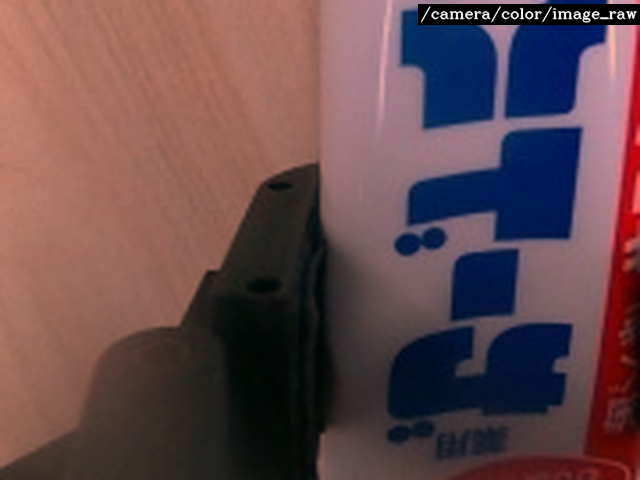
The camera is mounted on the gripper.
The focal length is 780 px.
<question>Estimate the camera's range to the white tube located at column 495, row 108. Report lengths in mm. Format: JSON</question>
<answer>{"value_mm": 68}</answer>
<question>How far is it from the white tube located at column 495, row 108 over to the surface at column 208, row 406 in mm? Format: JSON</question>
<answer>{"value_mm": 35}</answer>
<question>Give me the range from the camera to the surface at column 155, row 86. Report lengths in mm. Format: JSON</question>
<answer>{"value_mm": 110}</answer>
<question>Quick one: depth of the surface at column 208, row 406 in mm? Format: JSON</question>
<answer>{"value_mm": 63}</answer>
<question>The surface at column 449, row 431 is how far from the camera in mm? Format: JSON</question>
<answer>{"value_mm": 79}</answer>
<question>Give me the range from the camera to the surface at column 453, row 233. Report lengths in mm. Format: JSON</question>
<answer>{"value_mm": 72}</answer>
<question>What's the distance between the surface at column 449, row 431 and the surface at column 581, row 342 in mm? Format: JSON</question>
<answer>{"value_mm": 16}</answer>
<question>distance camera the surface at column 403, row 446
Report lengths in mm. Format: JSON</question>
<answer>{"value_mm": 80}</answer>
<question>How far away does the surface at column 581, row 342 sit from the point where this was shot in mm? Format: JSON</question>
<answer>{"value_mm": 74}</answer>
